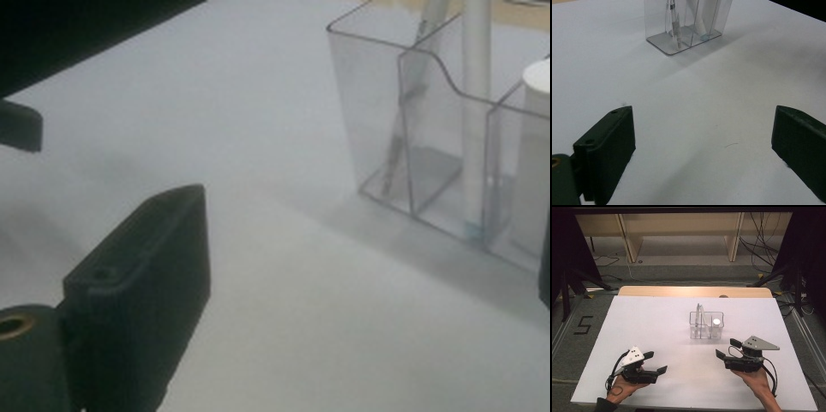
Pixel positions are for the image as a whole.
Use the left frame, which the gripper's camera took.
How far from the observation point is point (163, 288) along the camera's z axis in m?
0.077

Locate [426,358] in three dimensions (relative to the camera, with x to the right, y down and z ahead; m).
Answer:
(0.063, 0.064, 0.202)

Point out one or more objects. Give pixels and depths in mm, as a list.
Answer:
- pen (471, 80): 215 mm
- organizer (495, 136): 185 mm

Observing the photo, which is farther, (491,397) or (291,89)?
(291,89)

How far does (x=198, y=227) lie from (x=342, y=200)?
20.2cm

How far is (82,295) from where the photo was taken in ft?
0.219

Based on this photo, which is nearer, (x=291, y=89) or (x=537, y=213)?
(x=537, y=213)

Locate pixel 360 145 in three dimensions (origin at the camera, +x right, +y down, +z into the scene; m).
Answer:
(0.046, -0.032, 0.256)

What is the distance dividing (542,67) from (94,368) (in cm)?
18.4

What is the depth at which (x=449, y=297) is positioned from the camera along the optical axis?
22.0cm

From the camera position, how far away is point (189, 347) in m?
0.236

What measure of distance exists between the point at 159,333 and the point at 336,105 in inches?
12.17

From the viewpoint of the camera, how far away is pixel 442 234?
24.8 centimetres

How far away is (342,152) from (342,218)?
0.061m

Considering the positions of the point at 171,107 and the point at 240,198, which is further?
the point at 171,107

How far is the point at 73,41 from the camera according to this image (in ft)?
3.338

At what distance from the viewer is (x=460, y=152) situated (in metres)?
0.205

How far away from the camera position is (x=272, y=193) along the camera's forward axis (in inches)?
12.01
